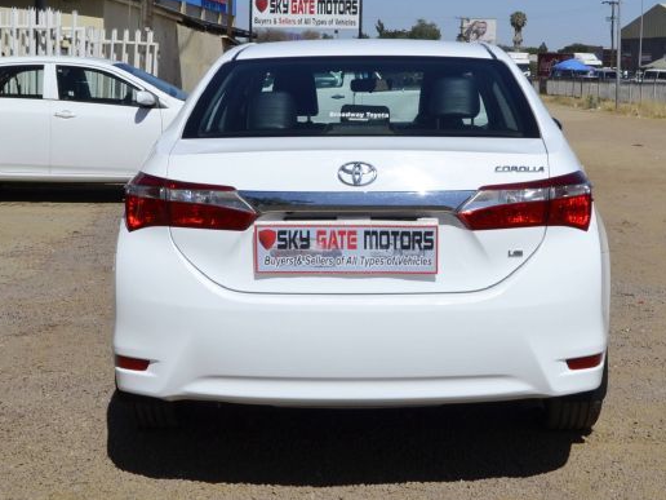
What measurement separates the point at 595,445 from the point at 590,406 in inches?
11.4

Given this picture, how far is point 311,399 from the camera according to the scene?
168 inches

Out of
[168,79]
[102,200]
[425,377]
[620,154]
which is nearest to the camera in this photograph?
[425,377]

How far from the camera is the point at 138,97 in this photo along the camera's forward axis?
1293 centimetres

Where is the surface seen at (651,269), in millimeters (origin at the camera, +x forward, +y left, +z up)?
(9462, -2373, -145)

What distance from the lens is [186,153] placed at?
446 centimetres

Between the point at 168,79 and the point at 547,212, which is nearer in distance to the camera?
the point at 547,212

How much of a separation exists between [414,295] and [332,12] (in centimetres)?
6893

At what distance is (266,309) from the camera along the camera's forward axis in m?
4.24

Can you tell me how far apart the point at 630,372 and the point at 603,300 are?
1.87 metres

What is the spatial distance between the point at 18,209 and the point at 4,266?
12.0ft

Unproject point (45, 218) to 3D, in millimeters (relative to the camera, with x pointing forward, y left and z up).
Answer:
(12206, 2737, 297)

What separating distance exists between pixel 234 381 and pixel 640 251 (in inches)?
266

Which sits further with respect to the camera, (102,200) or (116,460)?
(102,200)

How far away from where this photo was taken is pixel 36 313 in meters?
7.68

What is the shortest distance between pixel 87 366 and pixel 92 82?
306 inches

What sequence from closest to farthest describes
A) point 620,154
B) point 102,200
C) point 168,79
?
1. point 102,200
2. point 620,154
3. point 168,79

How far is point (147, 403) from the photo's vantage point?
4.67 metres

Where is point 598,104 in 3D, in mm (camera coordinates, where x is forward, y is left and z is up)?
(51619, -10840, 5956)

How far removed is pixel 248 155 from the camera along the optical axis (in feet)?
14.2

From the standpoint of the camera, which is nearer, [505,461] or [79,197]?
[505,461]

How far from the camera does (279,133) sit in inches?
185

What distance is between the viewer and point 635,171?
1896cm
